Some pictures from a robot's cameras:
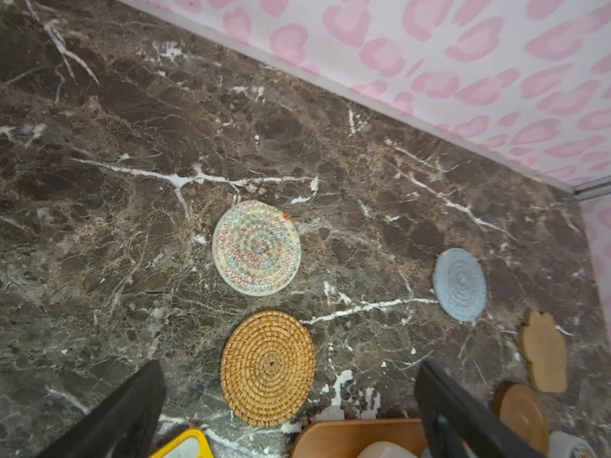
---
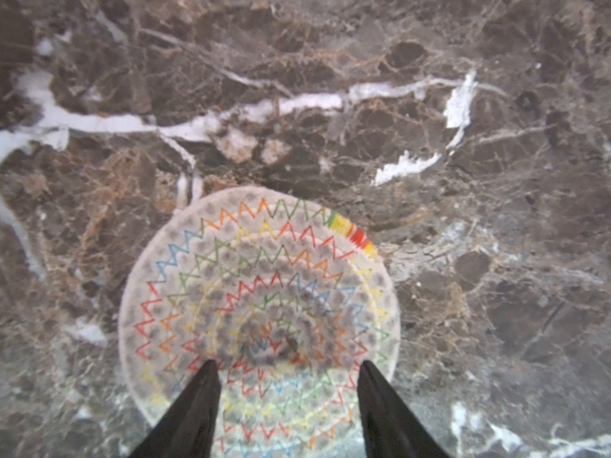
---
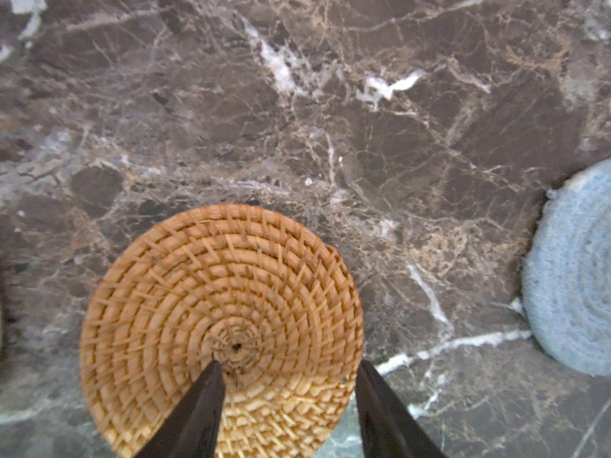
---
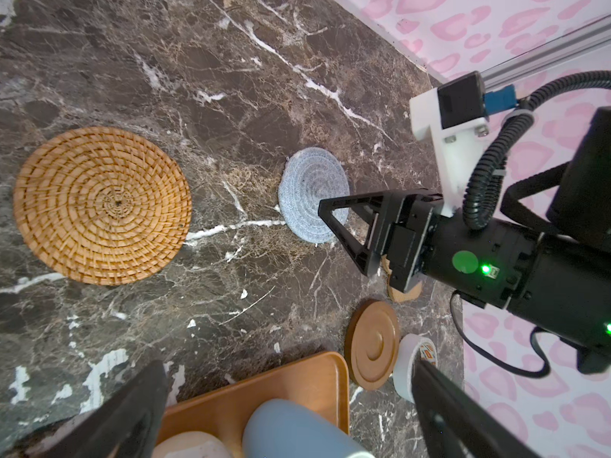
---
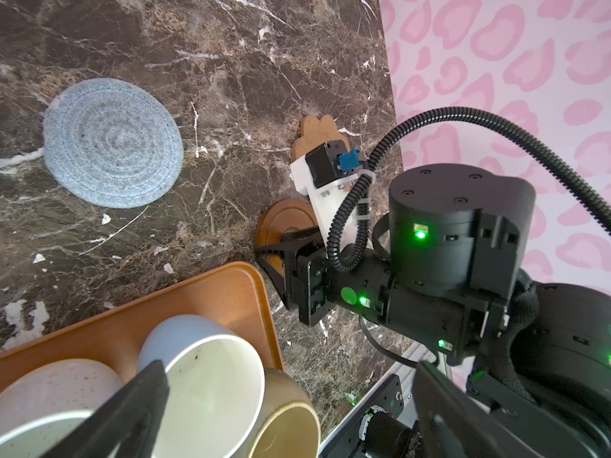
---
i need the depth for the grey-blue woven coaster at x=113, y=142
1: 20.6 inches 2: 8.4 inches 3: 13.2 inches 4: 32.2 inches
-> 2: 8.4 inches
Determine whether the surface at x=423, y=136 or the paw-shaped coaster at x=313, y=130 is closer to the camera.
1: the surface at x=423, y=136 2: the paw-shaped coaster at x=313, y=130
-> 2: the paw-shaped coaster at x=313, y=130
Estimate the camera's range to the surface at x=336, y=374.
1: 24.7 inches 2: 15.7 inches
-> 2: 15.7 inches
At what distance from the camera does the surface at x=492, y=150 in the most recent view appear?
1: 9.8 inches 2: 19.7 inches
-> 2: 19.7 inches
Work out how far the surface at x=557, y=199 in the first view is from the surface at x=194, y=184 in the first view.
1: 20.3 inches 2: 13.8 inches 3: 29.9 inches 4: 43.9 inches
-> 3: 29.9 inches
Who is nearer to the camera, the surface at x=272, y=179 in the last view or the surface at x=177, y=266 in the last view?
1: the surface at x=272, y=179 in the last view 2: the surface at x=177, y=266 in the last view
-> 2: the surface at x=177, y=266 in the last view
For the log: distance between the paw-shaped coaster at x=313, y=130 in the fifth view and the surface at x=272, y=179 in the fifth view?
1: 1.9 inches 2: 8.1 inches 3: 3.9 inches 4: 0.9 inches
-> 3: 3.9 inches
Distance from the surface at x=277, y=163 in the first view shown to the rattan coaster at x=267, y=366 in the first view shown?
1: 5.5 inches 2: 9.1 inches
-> 2: 9.1 inches
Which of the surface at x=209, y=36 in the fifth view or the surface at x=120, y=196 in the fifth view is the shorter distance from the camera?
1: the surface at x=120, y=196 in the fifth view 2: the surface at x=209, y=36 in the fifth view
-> 1: the surface at x=120, y=196 in the fifth view
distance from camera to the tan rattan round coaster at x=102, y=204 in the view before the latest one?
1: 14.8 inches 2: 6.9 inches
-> 2: 6.9 inches
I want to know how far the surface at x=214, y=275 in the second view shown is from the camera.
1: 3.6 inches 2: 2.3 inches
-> 1: 3.6 inches
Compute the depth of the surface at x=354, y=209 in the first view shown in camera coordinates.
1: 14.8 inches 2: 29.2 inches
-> 1: 14.8 inches
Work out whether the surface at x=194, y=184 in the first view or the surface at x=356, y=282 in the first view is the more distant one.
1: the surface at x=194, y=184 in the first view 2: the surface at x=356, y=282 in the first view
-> 2: the surface at x=356, y=282 in the first view
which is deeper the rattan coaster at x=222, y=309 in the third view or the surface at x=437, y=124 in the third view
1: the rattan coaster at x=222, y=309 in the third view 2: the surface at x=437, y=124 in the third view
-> 2: the surface at x=437, y=124 in the third view
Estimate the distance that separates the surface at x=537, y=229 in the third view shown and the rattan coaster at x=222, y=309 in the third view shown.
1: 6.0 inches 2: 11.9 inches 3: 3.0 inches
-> 1: 6.0 inches
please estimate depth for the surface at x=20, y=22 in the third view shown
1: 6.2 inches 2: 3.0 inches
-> 2: 3.0 inches
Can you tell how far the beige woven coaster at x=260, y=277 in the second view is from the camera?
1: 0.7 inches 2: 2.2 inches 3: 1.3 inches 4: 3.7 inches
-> 4: 3.7 inches
